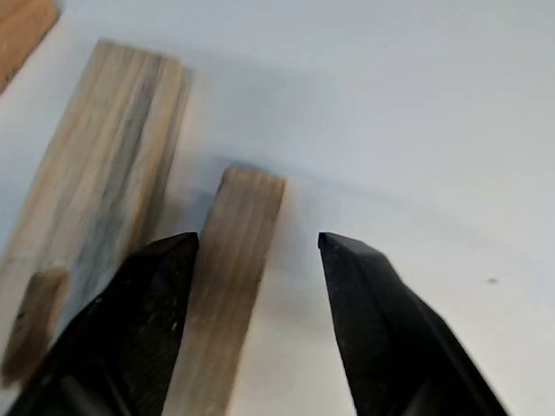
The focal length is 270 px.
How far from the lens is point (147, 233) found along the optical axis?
10.3cm

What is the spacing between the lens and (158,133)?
0.10 m

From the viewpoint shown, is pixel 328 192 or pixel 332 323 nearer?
pixel 332 323

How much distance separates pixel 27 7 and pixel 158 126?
10.5cm

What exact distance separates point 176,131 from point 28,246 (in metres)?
0.07

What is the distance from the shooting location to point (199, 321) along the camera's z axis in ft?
0.27

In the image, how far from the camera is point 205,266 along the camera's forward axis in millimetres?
91

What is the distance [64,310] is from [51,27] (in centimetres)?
15.6

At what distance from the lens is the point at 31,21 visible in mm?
132

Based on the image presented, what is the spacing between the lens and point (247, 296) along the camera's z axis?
0.09m

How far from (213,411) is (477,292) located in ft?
0.32

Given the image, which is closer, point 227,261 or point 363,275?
point 363,275

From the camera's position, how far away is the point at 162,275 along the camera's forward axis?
0.226 feet

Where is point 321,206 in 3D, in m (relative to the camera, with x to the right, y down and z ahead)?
(0.017, 0.000, 0.111)

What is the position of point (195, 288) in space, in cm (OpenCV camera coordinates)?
(-2.7, 2.7, 8.8)

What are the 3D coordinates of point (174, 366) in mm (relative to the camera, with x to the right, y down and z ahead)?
(-31, 47, 78)

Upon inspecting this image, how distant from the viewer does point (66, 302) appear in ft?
0.25

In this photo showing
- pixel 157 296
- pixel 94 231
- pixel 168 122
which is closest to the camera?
pixel 157 296

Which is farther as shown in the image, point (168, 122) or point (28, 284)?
point (168, 122)

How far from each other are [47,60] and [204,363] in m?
0.16

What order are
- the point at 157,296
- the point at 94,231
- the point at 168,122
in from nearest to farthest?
the point at 157,296, the point at 94,231, the point at 168,122

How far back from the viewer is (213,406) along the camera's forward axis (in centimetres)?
7.5

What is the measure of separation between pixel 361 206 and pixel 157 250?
0.08 metres
